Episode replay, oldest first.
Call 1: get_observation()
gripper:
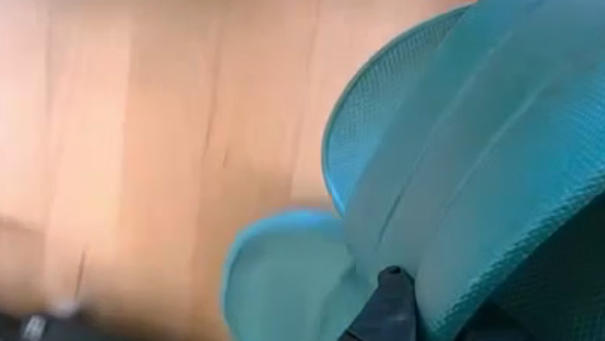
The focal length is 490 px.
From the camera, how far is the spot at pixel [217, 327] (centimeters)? The distance from the camera to the spot at pixel [217, 327] is 25.7 cm.
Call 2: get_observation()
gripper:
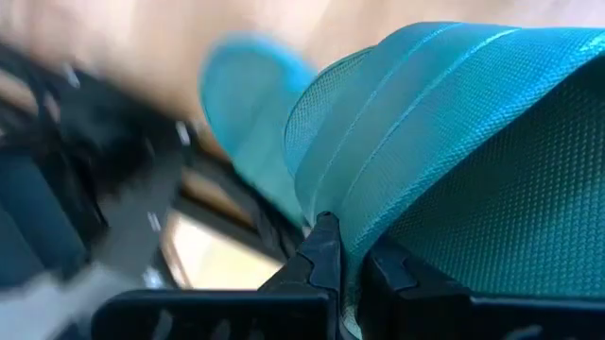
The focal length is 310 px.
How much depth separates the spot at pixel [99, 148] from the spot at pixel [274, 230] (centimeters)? The difference in camera distance, the spot at pixel [274, 230] minus the spot at pixel [99, 148], is 6.3 cm.
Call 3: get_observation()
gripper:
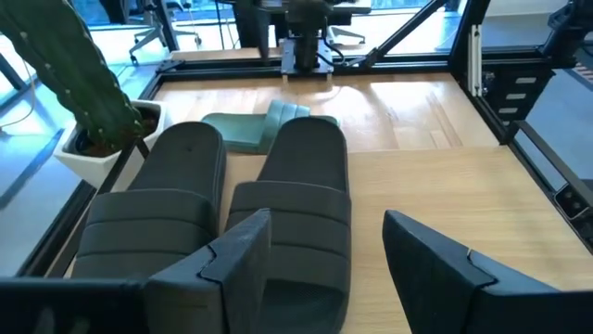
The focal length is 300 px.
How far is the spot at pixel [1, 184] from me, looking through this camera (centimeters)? In camera coordinates, the spot at pixel [1, 184] has a depth of 184.5 cm.
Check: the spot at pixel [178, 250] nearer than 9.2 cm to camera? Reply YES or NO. NO.
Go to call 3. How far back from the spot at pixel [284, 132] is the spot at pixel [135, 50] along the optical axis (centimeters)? Along the optical axis, the spot at pixel [135, 50] is offset behind the spot at pixel [284, 132] by 276.6 cm.
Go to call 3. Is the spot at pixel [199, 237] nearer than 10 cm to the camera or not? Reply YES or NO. NO.
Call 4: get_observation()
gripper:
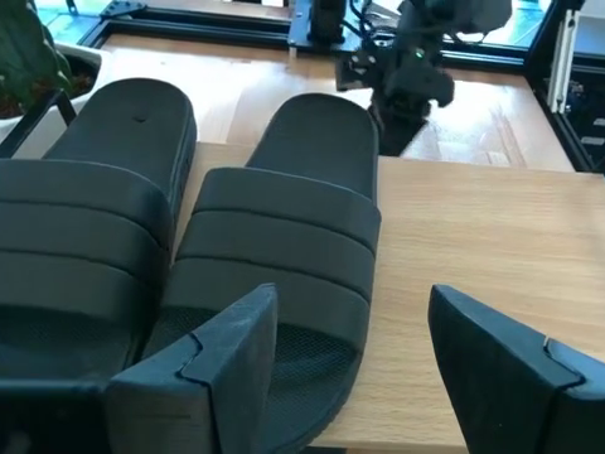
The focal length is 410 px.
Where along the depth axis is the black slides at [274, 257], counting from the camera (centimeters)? The black slides at [274, 257] are at a depth of 17.2 cm.
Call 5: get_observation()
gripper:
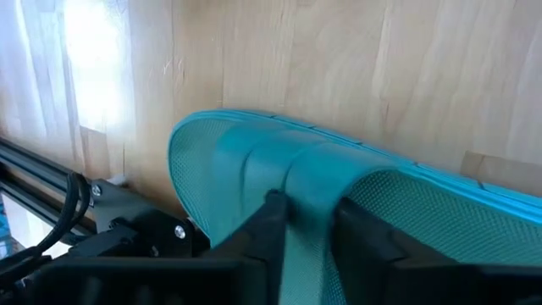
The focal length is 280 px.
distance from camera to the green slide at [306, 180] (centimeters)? Relative to the camera, the green slide at [306, 180] sits at a depth of 9.9 cm.
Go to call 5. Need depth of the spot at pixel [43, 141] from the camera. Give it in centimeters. The distance from the camera to the spot at pixel [43, 141] comes out to 33.0 cm.
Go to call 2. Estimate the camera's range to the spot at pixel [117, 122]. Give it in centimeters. The camera sees the spot at pixel [117, 122] at a depth of 25.5 cm.
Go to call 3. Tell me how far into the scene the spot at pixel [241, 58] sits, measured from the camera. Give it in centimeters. The spot at pixel [241, 58] appears at a camera distance of 79.1 cm.
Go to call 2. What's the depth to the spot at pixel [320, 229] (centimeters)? Measured from the camera, the spot at pixel [320, 229] is 8.8 cm away.
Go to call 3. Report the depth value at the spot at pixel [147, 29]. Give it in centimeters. Looking through the camera, the spot at pixel [147, 29] is about 315.0 cm away.
